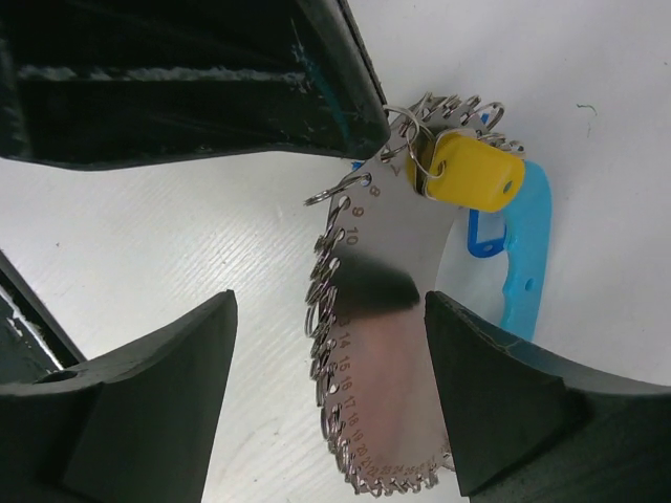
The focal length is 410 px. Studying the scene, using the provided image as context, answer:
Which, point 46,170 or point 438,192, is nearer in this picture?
point 438,192

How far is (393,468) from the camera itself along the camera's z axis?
0.568 ft

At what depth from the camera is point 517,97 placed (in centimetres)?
21.2

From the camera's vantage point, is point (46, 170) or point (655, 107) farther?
point (46, 170)

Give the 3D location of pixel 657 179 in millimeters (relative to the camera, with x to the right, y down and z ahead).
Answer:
(160, -36, 201)

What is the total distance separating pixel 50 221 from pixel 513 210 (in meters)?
0.27

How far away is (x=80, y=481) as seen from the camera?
62mm

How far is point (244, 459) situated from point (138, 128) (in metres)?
0.21

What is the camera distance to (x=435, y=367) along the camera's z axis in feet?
0.43

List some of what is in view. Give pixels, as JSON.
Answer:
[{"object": "keyring", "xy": [383, 356]}]

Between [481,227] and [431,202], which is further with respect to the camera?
[481,227]

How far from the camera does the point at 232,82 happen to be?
0.08 m

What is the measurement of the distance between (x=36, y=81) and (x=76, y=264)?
0.22 metres

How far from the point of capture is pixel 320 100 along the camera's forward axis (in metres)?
0.09

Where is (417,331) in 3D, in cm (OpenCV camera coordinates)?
(3.3, 3.2, 16.4)

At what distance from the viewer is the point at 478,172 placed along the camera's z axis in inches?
5.32

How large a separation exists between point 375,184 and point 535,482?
0.293ft

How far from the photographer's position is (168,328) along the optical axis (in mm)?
103
